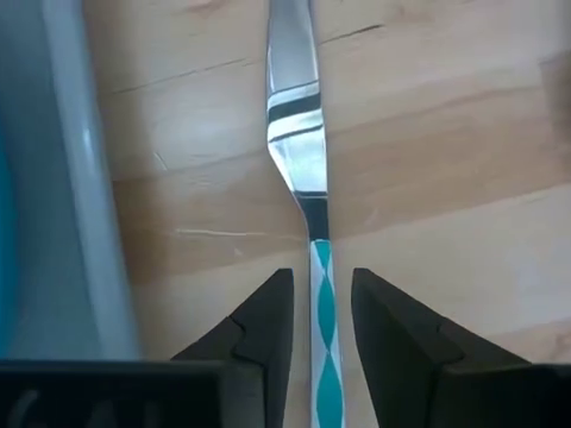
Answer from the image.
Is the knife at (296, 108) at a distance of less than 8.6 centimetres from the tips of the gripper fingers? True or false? True.
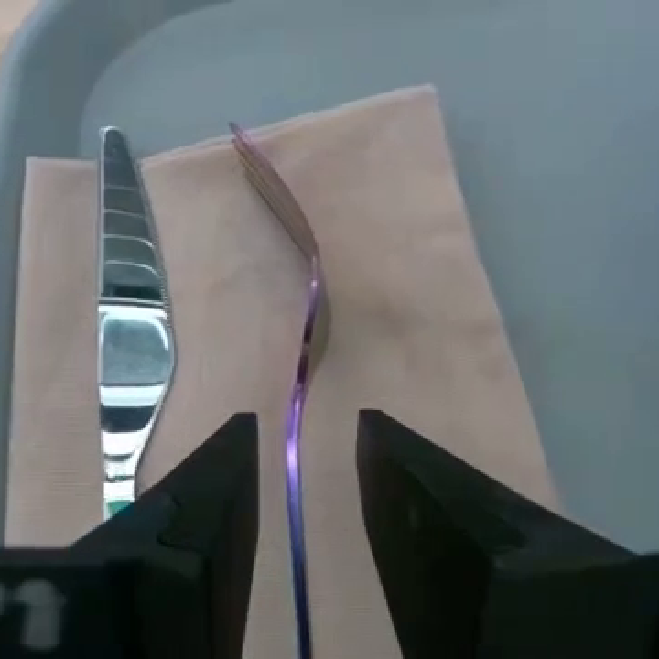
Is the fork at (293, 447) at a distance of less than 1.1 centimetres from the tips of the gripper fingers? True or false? False.
